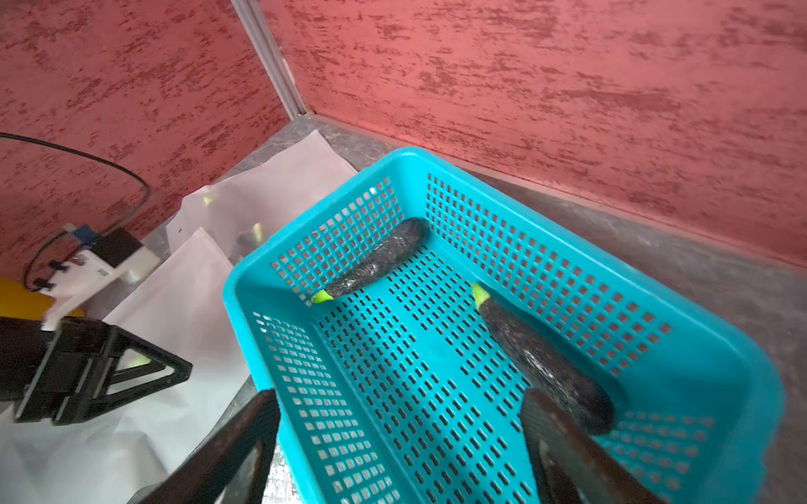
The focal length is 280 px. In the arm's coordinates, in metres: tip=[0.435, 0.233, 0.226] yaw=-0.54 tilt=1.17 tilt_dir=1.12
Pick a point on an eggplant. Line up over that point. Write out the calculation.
Eggplant: pixel (545, 362)
Where the gripper would land: (446, 466)
Gap right in the image: about 0.095 m
Gap up in the image: about 0.065 m
Image right, in the arm's axes = (cos(yaw), sin(yaw)) = (cos(-0.54), sin(-0.54)) = (0.858, -0.514)
Image up, in the arm's axes = (-sin(yaw), cos(yaw)) = (0.514, 0.858)
Move = gap right * image right + gap up * image up = 0.095 * (0.858, -0.514) + 0.065 * (0.514, 0.858) = (0.115, 0.007) m
Goal = tip + move = (0.435, 0.233) + (0.115, 0.007) = (0.550, 0.240) m
Length of the move = sqrt(0.115^2 + 0.007^2) = 0.115 m
Lined up to begin with (within 0.02 m)? 0.115 >= 0.02, so no
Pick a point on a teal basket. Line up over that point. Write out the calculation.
Teal basket: pixel (721, 349)
Where the gripper would land: (446, 466)
Gap right in the image: about 0.182 m
Gap up in the image: about 0.048 m
Image right, in the arm's axes = (cos(yaw), sin(yaw)) = (cos(-0.54), sin(-0.54)) = (0.858, -0.514)
Image up, in the arm's axes = (-sin(yaw), cos(yaw)) = (0.514, 0.858)
Move = gap right * image right + gap up * image up = 0.182 * (0.858, -0.514) + 0.048 * (0.514, 0.858) = (0.181, -0.052) m
Goal = tip + move = (0.435, 0.233) + (0.181, -0.052) = (0.616, 0.181) m
Length of the move = sqrt(0.181^2 + (-0.052)^2) = 0.188 m
Lined up to begin with (within 0.02 m)? 0.188 >= 0.02, so no
